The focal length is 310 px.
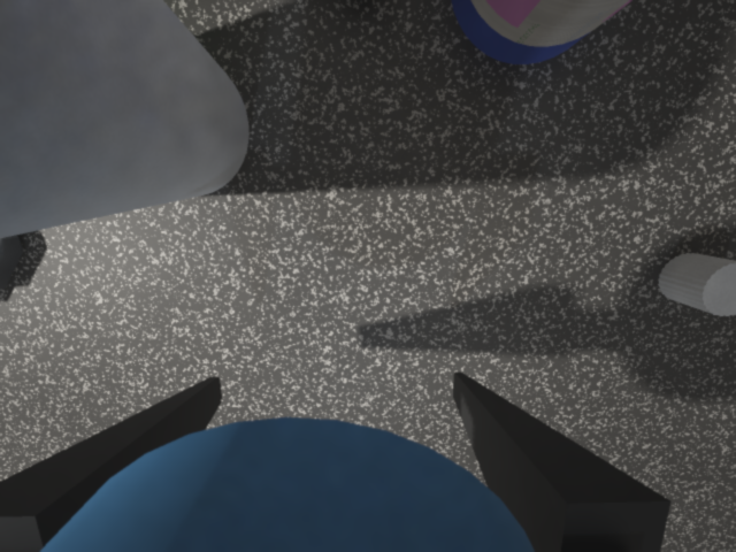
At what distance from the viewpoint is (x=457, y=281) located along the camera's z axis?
14.1cm

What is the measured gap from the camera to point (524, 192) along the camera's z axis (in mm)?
131

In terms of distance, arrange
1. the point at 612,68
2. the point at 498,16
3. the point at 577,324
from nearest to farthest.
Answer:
the point at 498,16, the point at 612,68, the point at 577,324

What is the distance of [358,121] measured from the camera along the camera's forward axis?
0.125 m

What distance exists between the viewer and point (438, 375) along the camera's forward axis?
15.3 centimetres

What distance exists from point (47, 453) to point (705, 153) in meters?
0.349

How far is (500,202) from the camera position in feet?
0.433

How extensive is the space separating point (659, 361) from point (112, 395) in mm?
273

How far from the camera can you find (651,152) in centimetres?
12.6

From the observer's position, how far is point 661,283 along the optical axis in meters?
0.137

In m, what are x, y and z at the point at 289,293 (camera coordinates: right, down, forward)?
(-0.037, 0.008, 0.145)

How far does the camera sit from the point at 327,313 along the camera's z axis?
0.147 metres

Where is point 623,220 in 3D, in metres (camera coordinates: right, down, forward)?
(0.109, -0.024, 0.132)

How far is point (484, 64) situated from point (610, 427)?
7.10 inches

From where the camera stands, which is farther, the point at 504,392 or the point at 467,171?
the point at 504,392

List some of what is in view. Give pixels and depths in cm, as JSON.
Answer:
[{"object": "cup", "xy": [108, 112], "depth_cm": 5.4}, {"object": "cap", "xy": [700, 283], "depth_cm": 12.1}]

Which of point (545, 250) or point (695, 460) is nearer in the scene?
point (545, 250)

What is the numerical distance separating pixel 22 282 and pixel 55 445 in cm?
9.3
